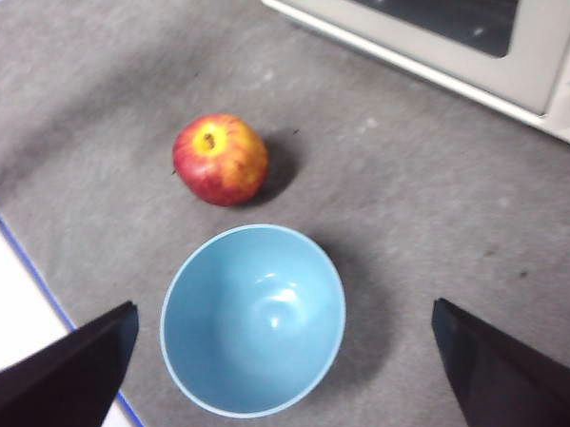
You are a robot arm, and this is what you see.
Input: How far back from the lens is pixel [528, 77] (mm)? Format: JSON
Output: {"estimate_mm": 282}
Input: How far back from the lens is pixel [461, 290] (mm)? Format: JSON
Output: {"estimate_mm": 294}
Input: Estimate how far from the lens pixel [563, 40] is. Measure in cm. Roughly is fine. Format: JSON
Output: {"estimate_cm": 24}
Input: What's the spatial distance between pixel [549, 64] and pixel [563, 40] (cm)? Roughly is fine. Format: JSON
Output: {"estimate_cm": 2}
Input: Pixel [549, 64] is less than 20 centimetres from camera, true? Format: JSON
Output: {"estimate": false}
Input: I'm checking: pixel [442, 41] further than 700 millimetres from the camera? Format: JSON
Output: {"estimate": false}
